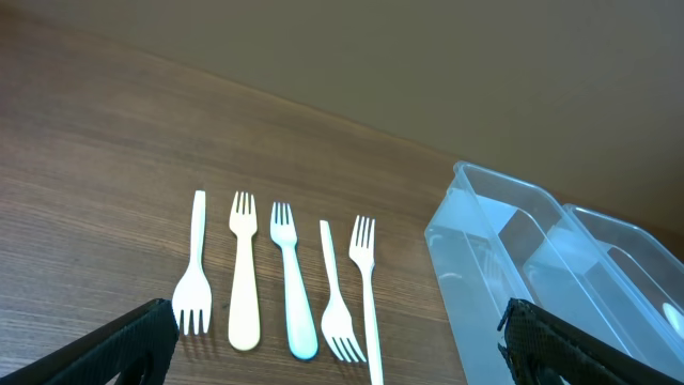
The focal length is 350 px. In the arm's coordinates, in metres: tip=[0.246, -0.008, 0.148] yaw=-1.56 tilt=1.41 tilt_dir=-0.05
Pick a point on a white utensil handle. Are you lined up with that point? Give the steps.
White utensil handle: pixel (243, 316)
Spot straight below the gripper: below the image
Offset right in the image ≈ -0.020 m
Offset up in the image ≈ 0.097 m
Image right, in the arm's axes = (cos(yaw), sin(yaw)) = (cos(-1.56), sin(-1.56)) = (0.011, -1.000)
Image up, in the arm's axes = (-sin(yaw), cos(yaw)) = (1.000, 0.011)
Move = offset right × image right + offset up × image up = -0.020 × (0.011, -1.000) + 0.097 × (1.000, 0.011) = (0.097, 0.021) m
Goal = tip + move = (0.246, -0.008) + (0.097, 0.021) = (0.343, 0.013) m
Length of the move = √(0.097² + 0.021²) = 0.099 m
Lined up (within 0.02 m)? 0.099 ≥ 0.02, so no
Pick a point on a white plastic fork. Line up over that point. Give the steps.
White plastic fork: pixel (190, 301)
Spot straight below the gripper: below the image
Offset right in the image ≈ -0.059 m
Offset up in the image ≈ 0.100 m
Image right, in the arm's axes = (cos(yaw), sin(yaw)) = (cos(-1.56), sin(-1.56)) = (0.011, -1.000)
Image up, in the arm's axes = (-sin(yaw), cos(yaw)) = (1.000, 0.011)
Move = offset right × image right + offset up × image up = -0.059 × (0.011, -1.000) + 0.100 × (1.000, 0.011) = (0.099, 0.060) m
Goal = tip + move = (0.246, -0.008) + (0.099, 0.060) = (0.345, 0.052) m
Length of the move = √(0.099² + 0.060²) = 0.116 m
Lined up before moving (within 0.02 m)? 0.116 ≥ 0.02, so no
